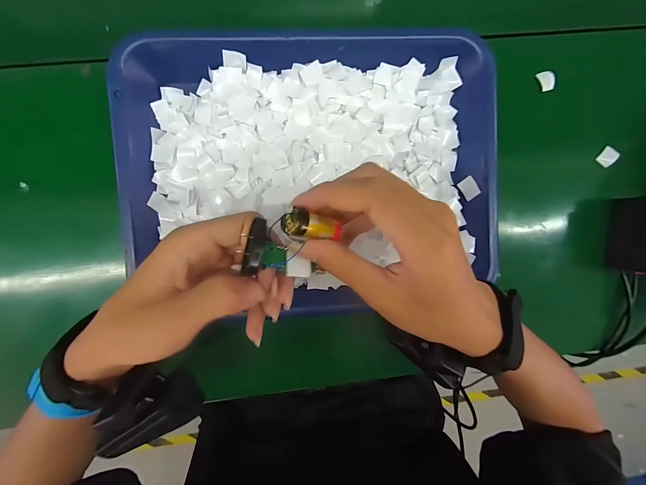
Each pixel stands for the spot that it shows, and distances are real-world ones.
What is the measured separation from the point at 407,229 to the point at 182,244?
0.123 meters

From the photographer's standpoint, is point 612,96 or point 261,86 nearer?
point 261,86

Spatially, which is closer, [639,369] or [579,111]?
[579,111]

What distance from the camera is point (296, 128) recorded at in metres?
0.275

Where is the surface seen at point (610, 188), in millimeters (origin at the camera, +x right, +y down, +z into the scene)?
(411, -77, 411)

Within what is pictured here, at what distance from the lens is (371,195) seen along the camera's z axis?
139 millimetres

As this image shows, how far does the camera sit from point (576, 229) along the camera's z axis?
35.5 centimetres

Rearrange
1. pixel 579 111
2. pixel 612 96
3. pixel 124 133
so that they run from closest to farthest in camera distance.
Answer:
pixel 124 133
pixel 612 96
pixel 579 111

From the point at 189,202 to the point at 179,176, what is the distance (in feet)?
0.089

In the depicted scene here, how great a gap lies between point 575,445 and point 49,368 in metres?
0.398

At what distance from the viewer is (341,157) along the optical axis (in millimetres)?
282

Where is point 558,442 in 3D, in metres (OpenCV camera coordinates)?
(0.207, 0.175, 0.253)

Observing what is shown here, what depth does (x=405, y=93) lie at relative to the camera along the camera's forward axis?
0.908ft

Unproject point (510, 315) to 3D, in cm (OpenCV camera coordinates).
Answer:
(12.6, 4.9, 19.3)

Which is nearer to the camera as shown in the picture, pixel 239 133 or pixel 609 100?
pixel 239 133

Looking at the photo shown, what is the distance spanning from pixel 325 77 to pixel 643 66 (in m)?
0.443

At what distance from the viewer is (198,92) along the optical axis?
0.270 m

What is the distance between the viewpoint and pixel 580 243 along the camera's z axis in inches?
13.74

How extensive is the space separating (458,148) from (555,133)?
34.5 cm

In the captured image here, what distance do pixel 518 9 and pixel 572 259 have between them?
1.135ft

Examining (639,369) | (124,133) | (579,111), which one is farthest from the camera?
(639,369)

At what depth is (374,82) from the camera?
276mm

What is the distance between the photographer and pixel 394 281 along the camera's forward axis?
16.4 cm
